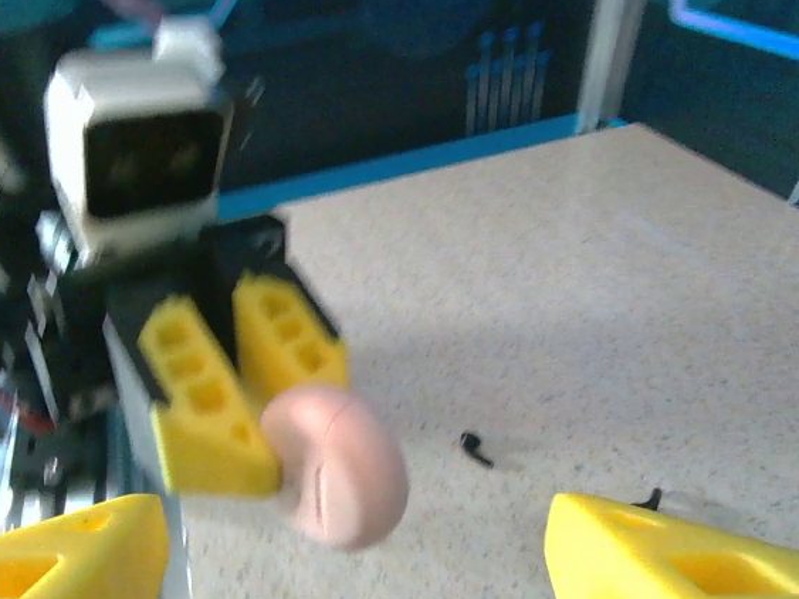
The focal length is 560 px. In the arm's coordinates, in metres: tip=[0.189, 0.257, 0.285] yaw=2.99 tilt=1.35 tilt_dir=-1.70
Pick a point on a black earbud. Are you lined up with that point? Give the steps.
Black earbud: at (469, 440)
Where the gripper would land if it went straight down: below the image
Error right in the image: about 0.059 m
Error up in the image: about 0.213 m
Image right, in the arm's axes = (cos(yaw), sin(yaw)) = (cos(2.99), sin(2.99)) = (-0.989, 0.151)
Image up, in the arm's axes = (-sin(yaw), cos(yaw)) = (-0.151, -0.989)
Move = error right * image right + error up * image up = 0.059 * (-0.989, 0.151) + 0.213 * (-0.151, -0.989) = (-0.091, -0.202) m
Goal = tip + move = (0.189, 0.257) + (-0.091, -0.202) = (0.098, 0.055) m
Length of the move = sqrt((-0.091)^2 + (-0.202)^2) = 0.222 m
Lined up (within 0.02 m)? 0.222 >= 0.02, so no
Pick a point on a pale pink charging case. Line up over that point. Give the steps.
Pale pink charging case: at (342, 497)
Where the gripper would land if it went straight down: below the image
Error right in the image: about -0.007 m
Error up in the image: about 0.031 m
Image right, in the arm's axes = (cos(yaw), sin(yaw)) = (cos(2.99), sin(2.99)) = (-0.989, 0.151)
Image up, in the arm's axes = (-sin(yaw), cos(yaw)) = (-0.151, -0.989)
Move = error right * image right + error up * image up = -0.007 * (-0.989, 0.151) + 0.031 * (-0.151, -0.989) = (0.002, -0.032) m
Goal = tip + move = (0.189, 0.257) + (0.002, -0.032) = (0.191, 0.225) m
Length of the move = sqrt(0.002^2 + (-0.032)^2) = 0.032 m
Lined up before the move (within 0.02 m)? 0.032 >= 0.02, so no
